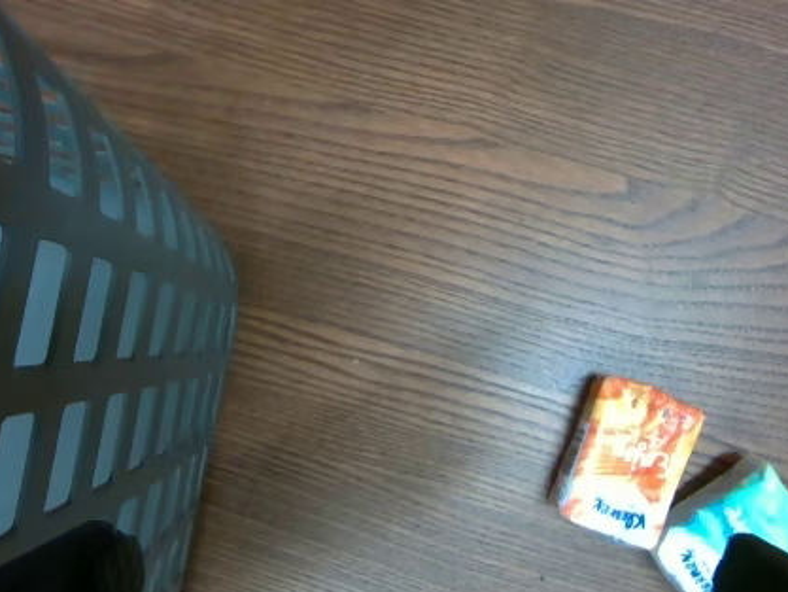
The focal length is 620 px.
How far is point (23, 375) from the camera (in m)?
0.122
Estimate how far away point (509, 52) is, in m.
0.336
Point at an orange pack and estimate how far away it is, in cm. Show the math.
Pixel: (639, 428)
Opposite edges: (598, 530), (653, 387)
Size in the image = √((653 − 598)² + (530 − 387)²) = 153 px
True size ≈ 7.6 cm
Distance from the camera = focal length × true size / size in the image = 620 × 7.6 / 153 = 30.8 cm
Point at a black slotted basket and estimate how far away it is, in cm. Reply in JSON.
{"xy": [27, 318], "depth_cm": 12.1}
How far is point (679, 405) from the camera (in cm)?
30.5
